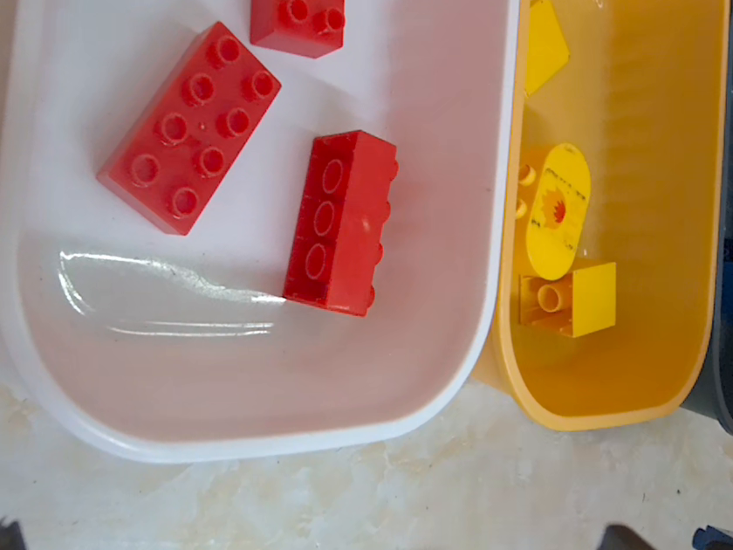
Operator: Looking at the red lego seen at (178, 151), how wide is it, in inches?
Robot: 1.3
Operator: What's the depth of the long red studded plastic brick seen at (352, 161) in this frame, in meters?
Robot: 0.220
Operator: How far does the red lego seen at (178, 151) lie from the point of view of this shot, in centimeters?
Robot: 19.6
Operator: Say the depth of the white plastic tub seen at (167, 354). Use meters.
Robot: 0.210
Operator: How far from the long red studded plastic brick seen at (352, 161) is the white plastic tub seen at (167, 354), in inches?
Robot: 3.7
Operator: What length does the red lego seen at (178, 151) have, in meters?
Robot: 0.065
